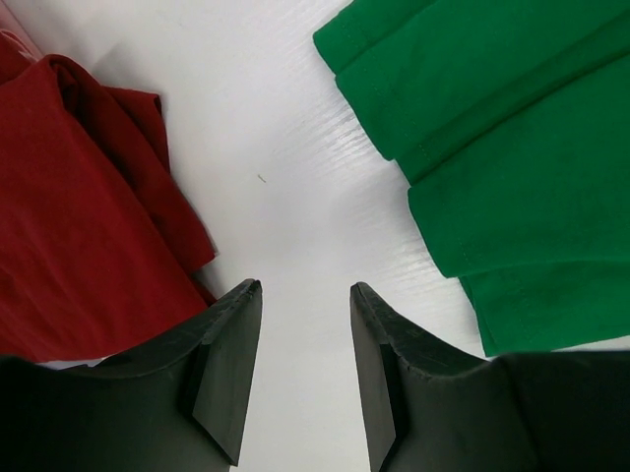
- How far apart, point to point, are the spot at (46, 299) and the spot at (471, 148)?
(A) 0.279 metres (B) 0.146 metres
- (A)
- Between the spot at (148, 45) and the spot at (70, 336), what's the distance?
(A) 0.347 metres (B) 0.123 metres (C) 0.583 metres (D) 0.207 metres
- (D)
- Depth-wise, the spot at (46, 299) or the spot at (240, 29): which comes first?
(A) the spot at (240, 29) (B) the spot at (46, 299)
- (A)
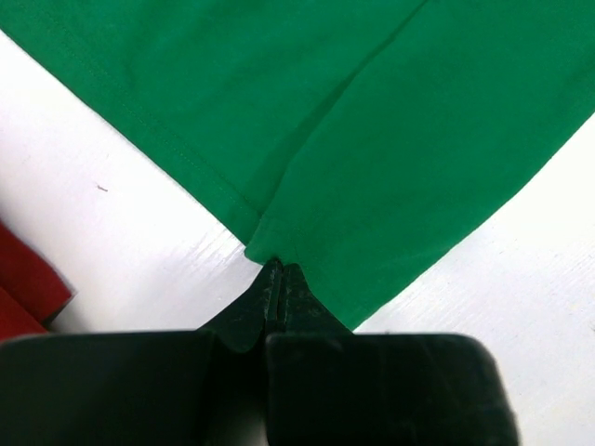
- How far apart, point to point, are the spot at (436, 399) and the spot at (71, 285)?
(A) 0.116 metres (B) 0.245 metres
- (B)
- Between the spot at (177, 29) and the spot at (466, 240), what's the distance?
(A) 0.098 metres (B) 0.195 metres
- (B)
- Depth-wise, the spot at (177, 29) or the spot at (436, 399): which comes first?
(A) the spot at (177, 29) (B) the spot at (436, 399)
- (B)
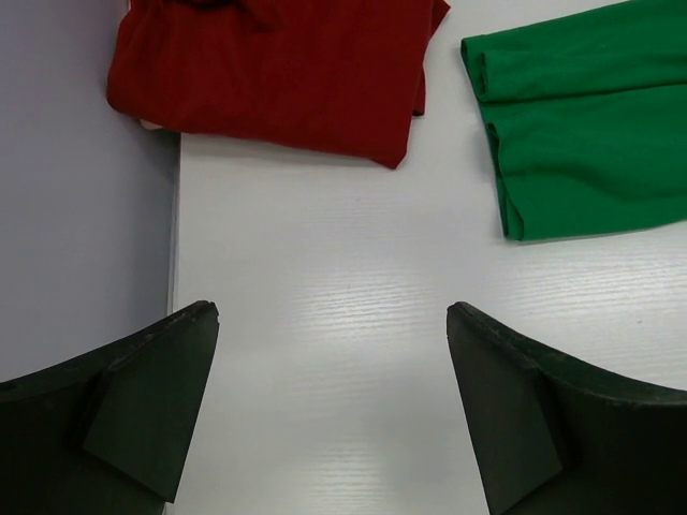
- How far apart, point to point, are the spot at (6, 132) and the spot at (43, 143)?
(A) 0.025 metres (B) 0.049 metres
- (A)
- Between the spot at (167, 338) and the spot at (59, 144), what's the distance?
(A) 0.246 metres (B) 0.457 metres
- (A)
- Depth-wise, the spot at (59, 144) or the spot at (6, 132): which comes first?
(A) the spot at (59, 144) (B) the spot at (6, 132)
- (B)
